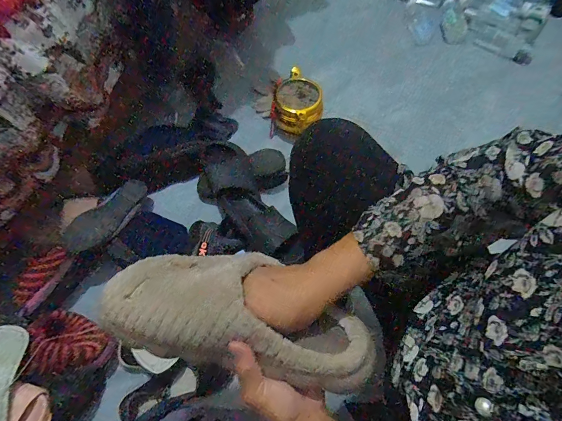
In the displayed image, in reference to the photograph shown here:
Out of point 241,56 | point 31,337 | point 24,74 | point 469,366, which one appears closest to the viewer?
point 469,366

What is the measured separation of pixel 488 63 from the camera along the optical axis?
3.611 feet

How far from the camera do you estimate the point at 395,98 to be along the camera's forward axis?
1058 mm

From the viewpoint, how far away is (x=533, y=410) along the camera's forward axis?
195 mm

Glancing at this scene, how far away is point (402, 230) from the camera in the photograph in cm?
32.0

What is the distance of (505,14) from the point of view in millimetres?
1175

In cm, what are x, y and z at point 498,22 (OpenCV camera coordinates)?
(77.8, -67.3, 116.3)

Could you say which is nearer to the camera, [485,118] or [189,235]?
[189,235]

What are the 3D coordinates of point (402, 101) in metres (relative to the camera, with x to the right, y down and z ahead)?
(0.392, -0.354, 1.051)

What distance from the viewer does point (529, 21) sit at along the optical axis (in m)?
1.159

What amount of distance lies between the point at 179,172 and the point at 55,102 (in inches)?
11.96

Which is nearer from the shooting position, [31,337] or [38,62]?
[38,62]

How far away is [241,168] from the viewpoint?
0.816 m

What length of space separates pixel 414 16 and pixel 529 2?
0.417 metres

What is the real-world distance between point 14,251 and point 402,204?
2.278 feet

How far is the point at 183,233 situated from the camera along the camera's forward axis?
75.6 cm

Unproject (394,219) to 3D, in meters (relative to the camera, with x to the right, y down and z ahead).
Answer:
(0.113, 0.009, 0.323)

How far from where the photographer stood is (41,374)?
2.011 feet

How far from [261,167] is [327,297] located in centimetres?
54.3

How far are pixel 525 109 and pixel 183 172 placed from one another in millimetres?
1048

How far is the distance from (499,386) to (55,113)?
0.751 meters

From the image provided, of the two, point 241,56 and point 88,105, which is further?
point 241,56

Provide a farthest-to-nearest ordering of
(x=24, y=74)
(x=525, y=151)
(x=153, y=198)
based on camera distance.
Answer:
1. (x=153, y=198)
2. (x=24, y=74)
3. (x=525, y=151)
